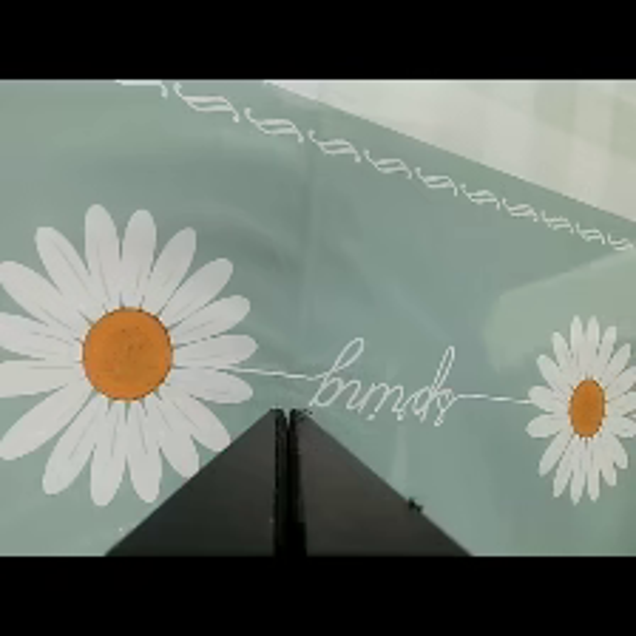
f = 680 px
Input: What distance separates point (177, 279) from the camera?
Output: 29.0 cm.
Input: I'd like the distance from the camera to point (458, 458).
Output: It's roughly 38.3 cm from the lens.
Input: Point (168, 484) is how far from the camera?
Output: Approximately 28.9 cm.
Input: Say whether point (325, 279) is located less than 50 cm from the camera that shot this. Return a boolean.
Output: True
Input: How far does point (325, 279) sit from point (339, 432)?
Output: Looks like 7.6 cm.
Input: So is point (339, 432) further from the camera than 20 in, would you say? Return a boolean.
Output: False
